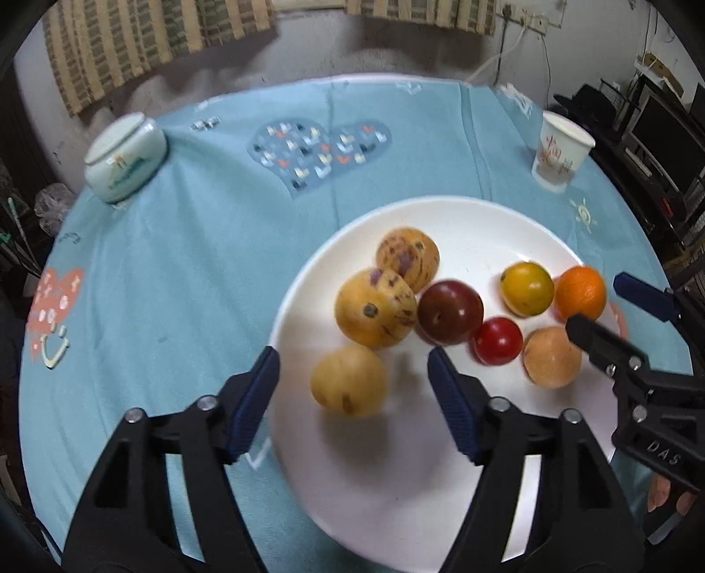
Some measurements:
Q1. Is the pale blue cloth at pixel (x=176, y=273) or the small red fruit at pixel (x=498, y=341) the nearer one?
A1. small red fruit

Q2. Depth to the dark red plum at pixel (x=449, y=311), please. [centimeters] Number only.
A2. 14.1

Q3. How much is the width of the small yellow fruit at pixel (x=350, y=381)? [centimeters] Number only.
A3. 3.8

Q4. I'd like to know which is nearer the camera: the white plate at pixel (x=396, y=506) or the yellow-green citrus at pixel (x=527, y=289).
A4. white plate

